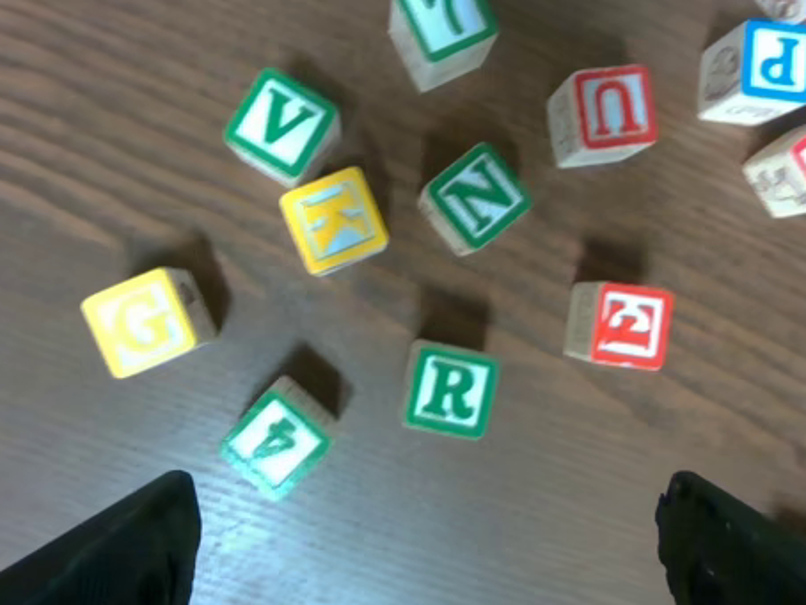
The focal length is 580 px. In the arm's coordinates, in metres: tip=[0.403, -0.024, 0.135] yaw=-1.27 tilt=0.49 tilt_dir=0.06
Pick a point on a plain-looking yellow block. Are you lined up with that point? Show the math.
Plain-looking yellow block: at (146, 316)
Spot straight below the gripper: (378, 389)
Error right in the picture ~ -0.082 m
Error up in the picture ~ 0.030 m
Picture right, in the arm's axes = (cos(yaw), sin(yaw)) = (cos(-1.27), sin(-1.27)) = (0.296, -0.955)
Picture up, in the arm's axes = (-sin(yaw), cos(yaw)) = (0.955, 0.296)
Move = error right * picture right + error up * picture up = -0.082 * (0.296, -0.955) + 0.030 * (0.955, 0.296) = (0.004, 0.087) m
Target = tip + move = (0.403, -0.024) + (0.004, 0.087) = (0.407, 0.063) m
Distance to move = sqrt(0.004**2 + 0.087**2) = 0.087 m
Lined up (within 0.02 m)? 0.087 >= 0.02, so no
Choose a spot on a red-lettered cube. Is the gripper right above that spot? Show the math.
Red-lettered cube: at (620, 316)
Spot straight below the gripper: (378, 389)
Error right in the picture ~ 0.088 m
Error up in the picture ~ 0.031 m
Picture right, in the arm's axes = (cos(yaw), sin(yaw)) = (cos(-1.27), sin(-1.27)) = (0.296, -0.955)
Picture up, in the arm's axes = (-sin(yaw), cos(yaw)) = (0.955, 0.296)
Move = error right * picture right + error up * picture up = 0.088 * (0.296, -0.955) + 0.031 * (0.955, 0.296) = (0.056, -0.075) m
Target = tip + move = (0.403, -0.024) + (0.056, -0.075) = (0.459, -0.099) m
Distance to move = sqrt(0.056**2 + (-0.075)**2) = 0.094 m
Lined up (within 0.02 m)? 0.094 >= 0.02, so no
